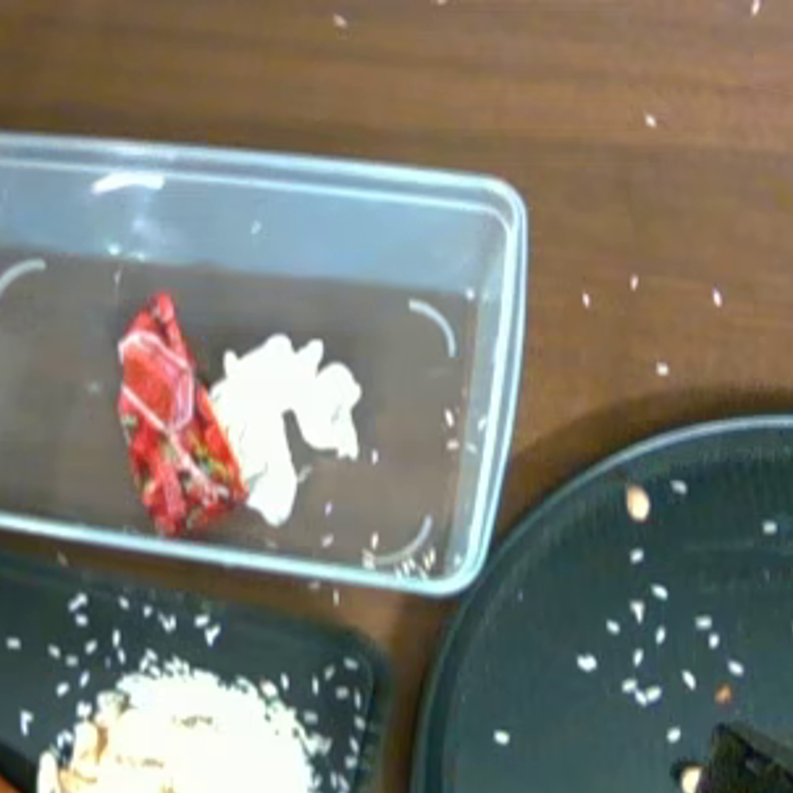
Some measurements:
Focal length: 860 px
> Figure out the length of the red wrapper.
The true length of the red wrapper, not its pixel size, is 11.5 cm.
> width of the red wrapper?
A grasp on the red wrapper requires a jaw opening of about 5.0 cm.
